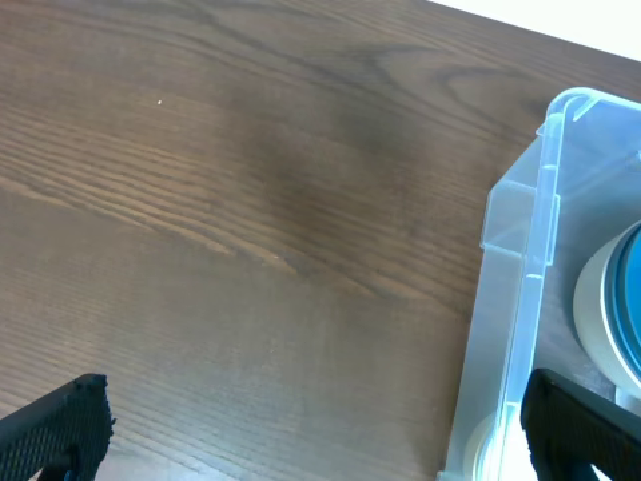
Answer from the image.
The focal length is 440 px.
<question>In this image, which is closer: point [208, 250] or point [506, 102]?
(A) point [208, 250]
(B) point [506, 102]</question>
<answer>A</answer>
<question>am i right that point [175, 48] is further from camera than point [430, 372]
(A) Yes
(B) No</question>
<answer>A</answer>
<question>For this image, determine the depth of point [283, 366].
(A) 15 in
(B) 31 in</question>
<answer>A</answer>
<question>please estimate depth for point [217, 148]
(A) 11 in
(B) 17 in</question>
<answer>B</answer>
<question>Estimate how far from the lens point [390, 457] is.
(A) 29 in
(B) 59 in
(C) 14 in</question>
<answer>C</answer>
